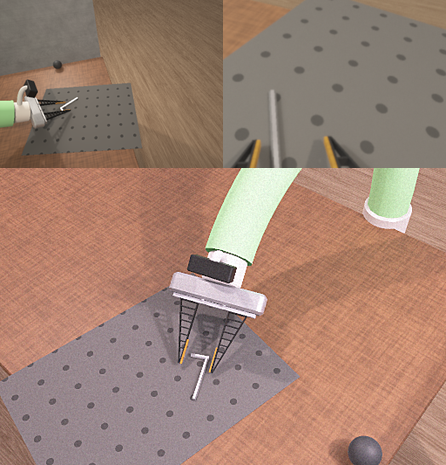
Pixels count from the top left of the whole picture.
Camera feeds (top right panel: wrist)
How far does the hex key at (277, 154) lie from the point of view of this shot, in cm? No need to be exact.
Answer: 13 cm
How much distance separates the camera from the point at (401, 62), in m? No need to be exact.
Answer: 0.24 m
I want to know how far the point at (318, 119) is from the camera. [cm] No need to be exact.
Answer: 16 cm
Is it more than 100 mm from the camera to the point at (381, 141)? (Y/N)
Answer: Y
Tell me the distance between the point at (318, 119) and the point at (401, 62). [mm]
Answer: 123 mm
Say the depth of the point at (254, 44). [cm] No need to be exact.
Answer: 21 cm
